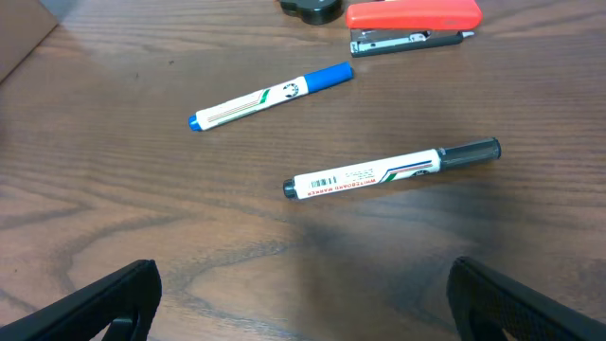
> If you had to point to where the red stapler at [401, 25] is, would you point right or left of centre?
right
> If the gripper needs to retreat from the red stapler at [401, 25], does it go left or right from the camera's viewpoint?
left
